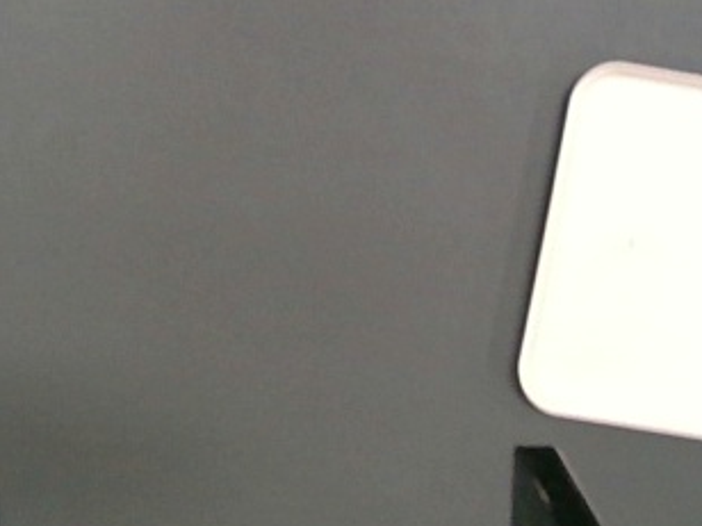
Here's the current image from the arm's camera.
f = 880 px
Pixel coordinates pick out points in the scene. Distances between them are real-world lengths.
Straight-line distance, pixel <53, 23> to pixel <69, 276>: 18.6 centimeters.
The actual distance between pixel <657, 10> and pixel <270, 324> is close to 36.6 centimeters.
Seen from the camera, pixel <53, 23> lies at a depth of 61.1 centimeters.
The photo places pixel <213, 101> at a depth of 62.8 centimeters.
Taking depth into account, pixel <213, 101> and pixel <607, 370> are 35.3 centimeters apart.
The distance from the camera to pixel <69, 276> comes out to 64.5 centimeters.
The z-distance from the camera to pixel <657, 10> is 63.4 centimeters.
